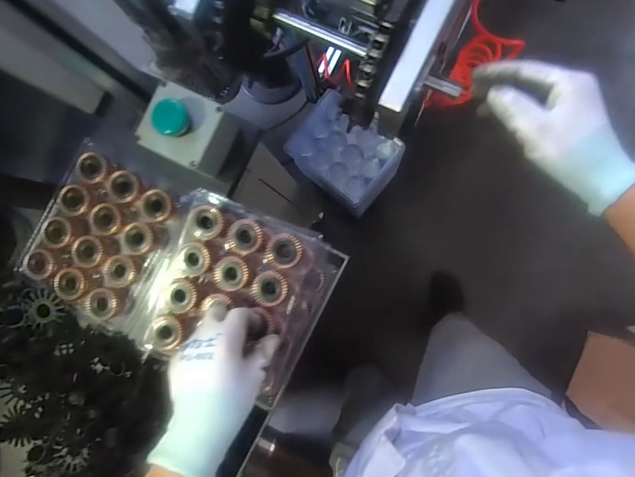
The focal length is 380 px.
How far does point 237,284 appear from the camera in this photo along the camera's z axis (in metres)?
0.42

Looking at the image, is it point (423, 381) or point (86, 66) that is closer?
point (86, 66)

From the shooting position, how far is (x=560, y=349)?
1.21 metres

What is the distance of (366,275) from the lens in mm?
1462

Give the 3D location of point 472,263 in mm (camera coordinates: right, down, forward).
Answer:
(551, 89, 1338)

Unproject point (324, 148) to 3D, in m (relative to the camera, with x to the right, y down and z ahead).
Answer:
(0.015, -0.186, 0.783)

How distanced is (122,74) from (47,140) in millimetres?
190

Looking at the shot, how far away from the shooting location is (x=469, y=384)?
55.9 cm

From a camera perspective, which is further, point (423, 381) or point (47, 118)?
point (423, 381)

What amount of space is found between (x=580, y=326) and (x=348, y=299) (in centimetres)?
76.3

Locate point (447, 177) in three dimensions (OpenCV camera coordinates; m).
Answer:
(0.457, -0.212, 1.318)

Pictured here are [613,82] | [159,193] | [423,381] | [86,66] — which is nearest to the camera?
[86,66]

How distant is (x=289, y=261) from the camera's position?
410mm

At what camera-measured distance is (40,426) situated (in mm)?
467

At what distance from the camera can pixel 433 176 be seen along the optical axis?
133.1 centimetres

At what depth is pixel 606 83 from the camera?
1.20 metres

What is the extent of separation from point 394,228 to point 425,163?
259mm

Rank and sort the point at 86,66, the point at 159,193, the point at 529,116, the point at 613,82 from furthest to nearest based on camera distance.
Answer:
the point at 613,82
the point at 159,193
the point at 86,66
the point at 529,116

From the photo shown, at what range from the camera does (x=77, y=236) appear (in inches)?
18.36

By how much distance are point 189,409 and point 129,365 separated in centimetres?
18.0

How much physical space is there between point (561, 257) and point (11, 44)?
137.3cm

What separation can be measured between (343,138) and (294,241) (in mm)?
422

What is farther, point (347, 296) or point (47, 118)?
point (347, 296)
